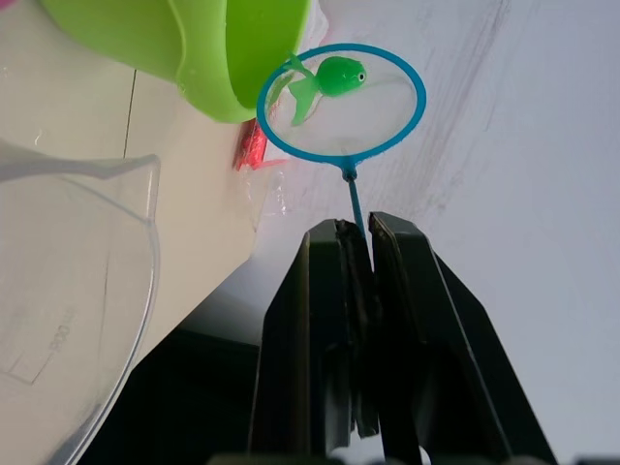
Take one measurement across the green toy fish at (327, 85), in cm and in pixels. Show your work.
Real size ≈ 3.5 cm
Opposite edges: (290, 89), (362, 82)
Size in pixels = √((362 - 290)² + (89 - 82)²) = 72 px
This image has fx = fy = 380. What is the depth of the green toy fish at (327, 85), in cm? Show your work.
Distance from the camera = focal length × real size / size in pixels = 380 × 3.5 / 72 = 18.5 cm
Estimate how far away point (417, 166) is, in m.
0.623
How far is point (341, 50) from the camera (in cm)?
19.5
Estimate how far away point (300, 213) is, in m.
0.707
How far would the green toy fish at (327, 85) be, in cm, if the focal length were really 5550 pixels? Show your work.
Distance from the camera = focal length × real size / size in pixels = 5550 × 3.5 / 72 = 269.8 cm
